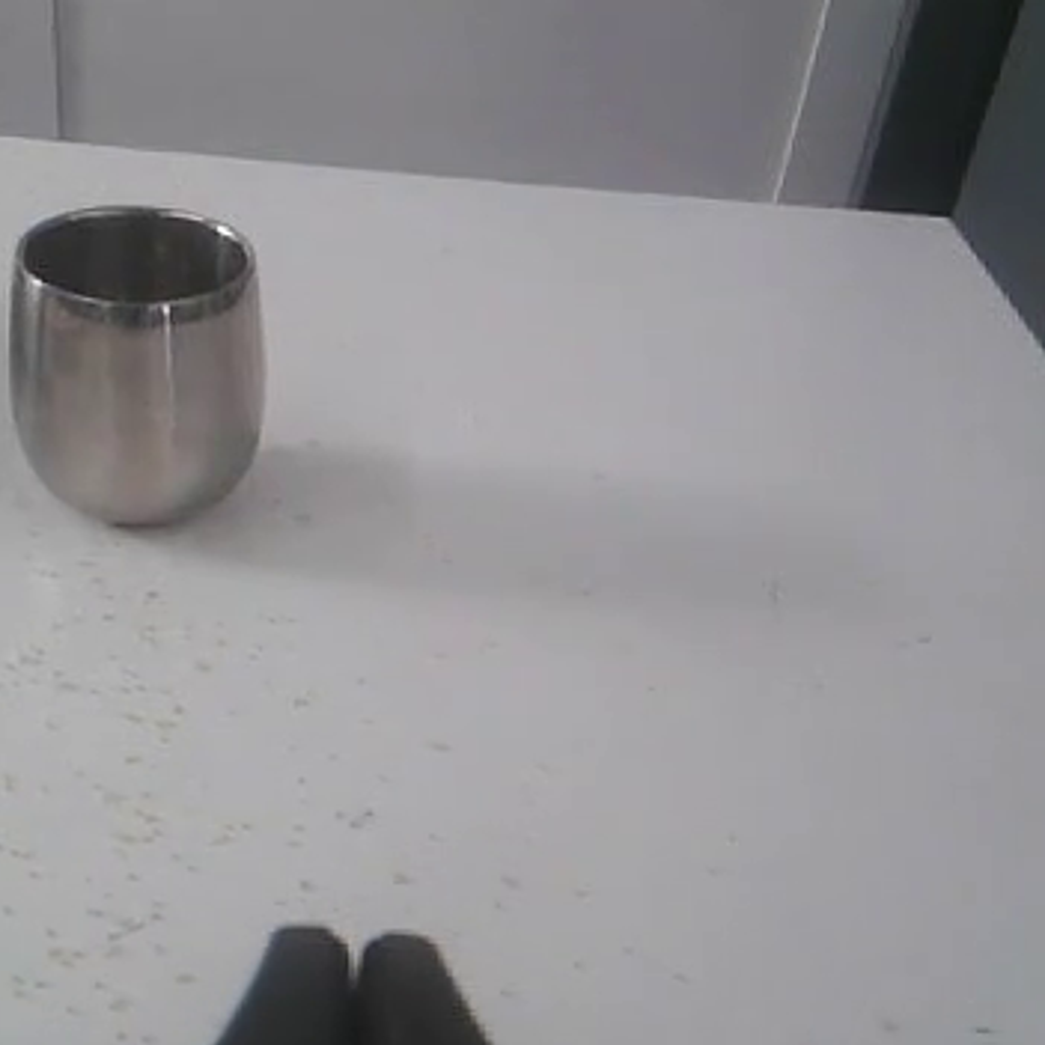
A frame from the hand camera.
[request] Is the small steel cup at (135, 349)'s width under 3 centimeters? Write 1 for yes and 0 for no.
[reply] 0
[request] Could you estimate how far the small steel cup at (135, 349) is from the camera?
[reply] 0.408 meters.
